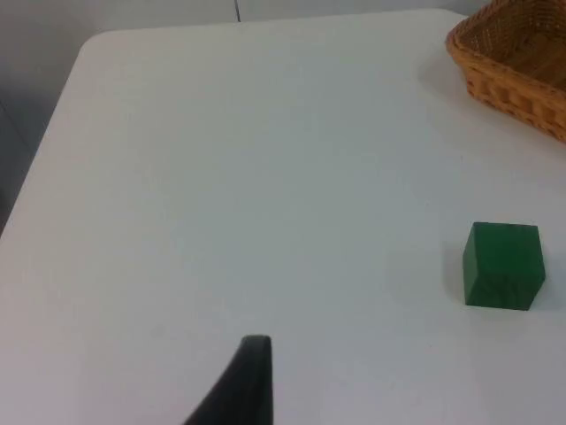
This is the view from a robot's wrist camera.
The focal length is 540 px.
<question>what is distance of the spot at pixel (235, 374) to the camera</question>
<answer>approx. 9.5 cm</answer>
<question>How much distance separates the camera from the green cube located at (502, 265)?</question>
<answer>approx. 40.9 cm</answer>
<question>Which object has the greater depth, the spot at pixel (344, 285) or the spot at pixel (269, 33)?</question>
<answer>the spot at pixel (269, 33)</answer>
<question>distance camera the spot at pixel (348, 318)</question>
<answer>approx. 44.3 cm</answer>
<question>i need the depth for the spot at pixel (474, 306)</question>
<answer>approx. 44.2 cm</answer>
